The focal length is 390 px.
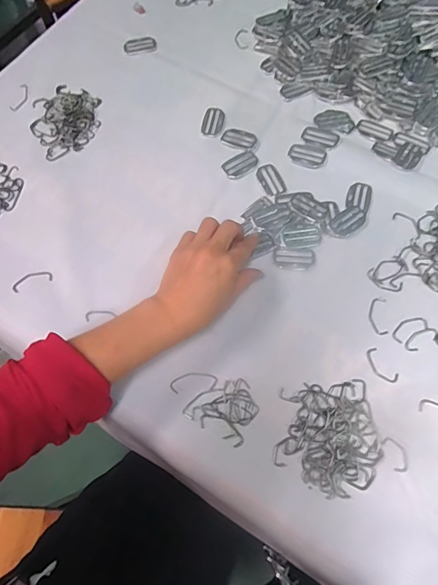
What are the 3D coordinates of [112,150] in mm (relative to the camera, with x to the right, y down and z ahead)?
(-136, -181, 503)

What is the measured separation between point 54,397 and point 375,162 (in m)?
0.44

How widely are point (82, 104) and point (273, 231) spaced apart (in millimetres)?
319

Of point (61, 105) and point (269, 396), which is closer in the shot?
point (269, 396)

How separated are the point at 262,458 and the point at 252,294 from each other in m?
0.16

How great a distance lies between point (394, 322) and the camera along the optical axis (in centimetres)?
40.8

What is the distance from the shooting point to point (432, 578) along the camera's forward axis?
32.7cm

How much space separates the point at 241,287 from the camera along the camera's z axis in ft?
1.38

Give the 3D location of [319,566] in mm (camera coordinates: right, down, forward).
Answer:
(85, 232, 333)

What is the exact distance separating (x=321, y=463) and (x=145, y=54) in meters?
0.58

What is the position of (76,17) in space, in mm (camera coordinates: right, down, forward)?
(-219, -422, 603)

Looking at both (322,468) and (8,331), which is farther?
(8,331)

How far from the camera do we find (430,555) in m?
0.33

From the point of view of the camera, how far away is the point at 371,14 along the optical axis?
545mm

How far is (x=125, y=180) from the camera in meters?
0.48

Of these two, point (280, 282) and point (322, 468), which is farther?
point (280, 282)

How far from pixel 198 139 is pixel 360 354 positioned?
1.078ft

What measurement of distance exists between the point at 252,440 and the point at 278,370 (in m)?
0.07

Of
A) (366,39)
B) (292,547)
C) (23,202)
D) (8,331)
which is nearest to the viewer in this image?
(292,547)

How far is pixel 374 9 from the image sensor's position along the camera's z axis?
54.9cm

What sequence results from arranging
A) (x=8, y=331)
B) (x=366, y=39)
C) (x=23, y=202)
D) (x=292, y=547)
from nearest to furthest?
(x=292, y=547) < (x=8, y=331) < (x=23, y=202) < (x=366, y=39)

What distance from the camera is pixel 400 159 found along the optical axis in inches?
18.90

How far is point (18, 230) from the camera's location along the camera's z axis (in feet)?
1.51
